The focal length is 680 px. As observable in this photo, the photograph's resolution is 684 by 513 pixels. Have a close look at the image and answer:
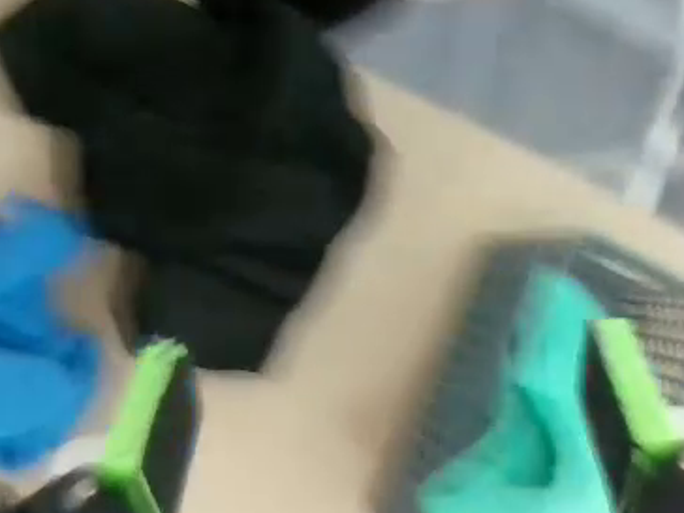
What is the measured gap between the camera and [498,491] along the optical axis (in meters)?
0.403

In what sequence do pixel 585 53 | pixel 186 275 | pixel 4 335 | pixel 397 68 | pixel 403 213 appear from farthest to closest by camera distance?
1. pixel 585 53
2. pixel 397 68
3. pixel 403 213
4. pixel 186 275
5. pixel 4 335

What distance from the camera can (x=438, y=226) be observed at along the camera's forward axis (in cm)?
59.0

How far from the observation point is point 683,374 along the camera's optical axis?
0.576 m

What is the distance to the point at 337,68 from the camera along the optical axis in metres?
0.466

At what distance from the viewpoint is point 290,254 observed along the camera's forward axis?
1.614ft

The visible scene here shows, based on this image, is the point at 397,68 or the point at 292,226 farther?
the point at 397,68

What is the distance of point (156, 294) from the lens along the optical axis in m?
0.476

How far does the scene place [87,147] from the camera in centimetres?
43.7

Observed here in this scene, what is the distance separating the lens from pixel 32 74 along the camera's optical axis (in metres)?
0.454

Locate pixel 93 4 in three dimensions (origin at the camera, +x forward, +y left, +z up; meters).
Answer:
(0.443, 0.180, 0.173)

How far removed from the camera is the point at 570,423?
438 mm

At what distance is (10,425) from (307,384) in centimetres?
24.2

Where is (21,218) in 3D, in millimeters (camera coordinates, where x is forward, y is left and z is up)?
(458, 231, 23)

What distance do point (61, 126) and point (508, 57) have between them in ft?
4.517

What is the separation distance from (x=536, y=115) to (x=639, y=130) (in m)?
0.368

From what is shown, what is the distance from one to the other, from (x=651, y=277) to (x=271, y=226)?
0.331 metres

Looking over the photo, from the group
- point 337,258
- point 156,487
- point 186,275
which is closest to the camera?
point 156,487

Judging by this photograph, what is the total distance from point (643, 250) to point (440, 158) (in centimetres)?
26.0

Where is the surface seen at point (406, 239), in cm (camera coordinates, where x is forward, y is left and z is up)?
(58.1, -5.5, 1.4)

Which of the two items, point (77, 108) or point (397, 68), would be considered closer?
point (77, 108)

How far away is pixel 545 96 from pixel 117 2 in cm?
142.8

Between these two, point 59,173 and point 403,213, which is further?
point 403,213
